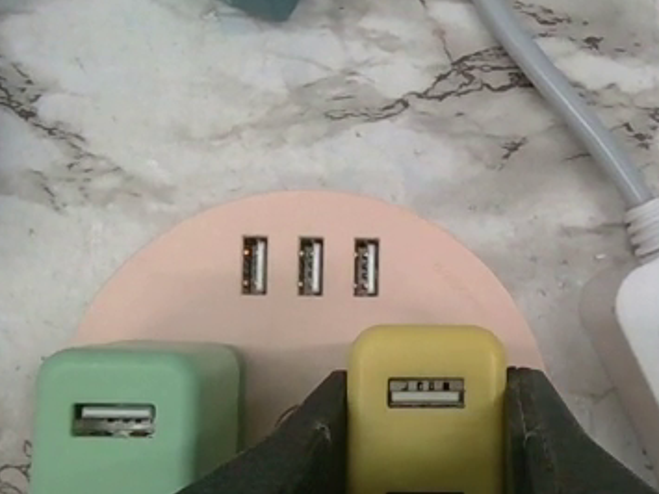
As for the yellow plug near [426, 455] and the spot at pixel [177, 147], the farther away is the spot at pixel [177, 147].
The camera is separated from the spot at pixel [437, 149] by twenty centimetres.
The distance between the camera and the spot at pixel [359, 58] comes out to twenty centimetres.
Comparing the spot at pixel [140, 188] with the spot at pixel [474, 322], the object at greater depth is the spot at pixel [140, 188].
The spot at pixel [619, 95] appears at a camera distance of twenty centimetres.
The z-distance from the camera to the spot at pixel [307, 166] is twenty centimetres.
